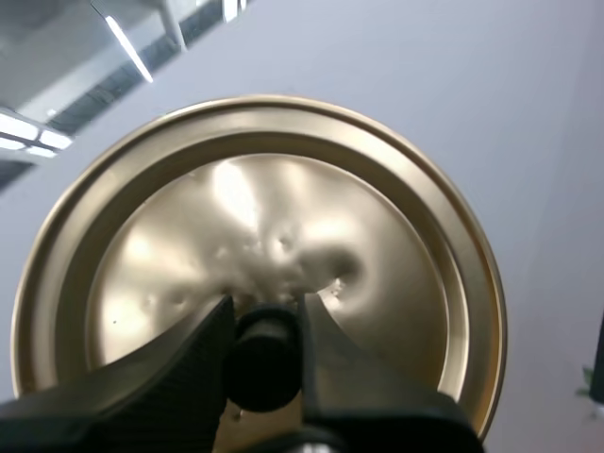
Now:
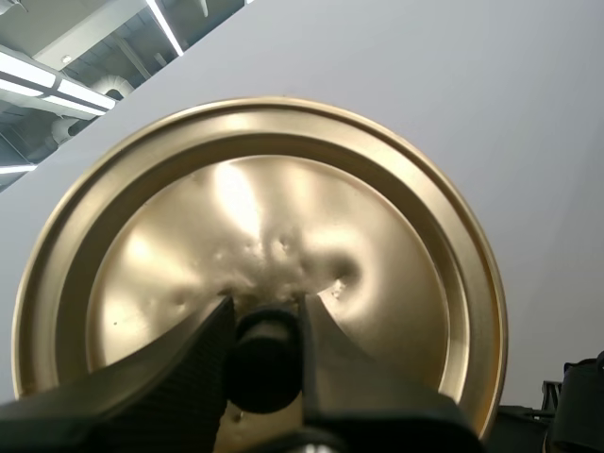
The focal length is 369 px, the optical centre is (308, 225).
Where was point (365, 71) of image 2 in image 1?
[318, 83]
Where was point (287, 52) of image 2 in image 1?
[238, 69]
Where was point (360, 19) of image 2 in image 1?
[309, 33]
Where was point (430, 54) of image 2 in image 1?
[381, 63]
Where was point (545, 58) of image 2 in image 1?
[494, 62]
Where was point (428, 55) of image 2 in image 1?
[380, 64]
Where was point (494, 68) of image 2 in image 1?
[446, 73]
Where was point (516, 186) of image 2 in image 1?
[480, 189]
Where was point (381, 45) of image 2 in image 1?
[333, 58]
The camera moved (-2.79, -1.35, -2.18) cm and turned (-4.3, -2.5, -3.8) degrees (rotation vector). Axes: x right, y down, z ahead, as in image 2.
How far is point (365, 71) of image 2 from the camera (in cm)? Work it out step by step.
Match in image 1: (318, 83)
Lens distortion: small
Without the rotation = (318, 83) rotated by (4.3, 2.5, 3.8) degrees = (345, 51)
Parallax in x = 345 - 365 = -20 px
Pixels from centre = 345 - 308 = 37 px
Depth = (focal length * move right - pixels from centre * move ahead) / parallax = (369 * (-2.79) - 37 * (-2.18)) / (-20) = (-1029.51 - (-80.66)) / (-20) = -948.85 / (-20) = 47.4 cm
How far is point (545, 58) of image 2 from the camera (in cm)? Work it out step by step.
Match in image 1: (494, 62)
Lens distortion: small
Without the rotation = (494, 62) rotated by (4.3, 2.5, 3.8) degrees = (534, 37)
Parallax in y = 37 - 58 = -21 px
Pixels from centre = 37 - 225 = -188 px
Depth = (focal length * move down - pixels from centre * move ahead) / parallax = (369 * (-1.35) - (-188) * (-2.18)) / (-21) = (-498.15 - 409.84) / (-21) = -907.99 / (-21) = 43.2 cm
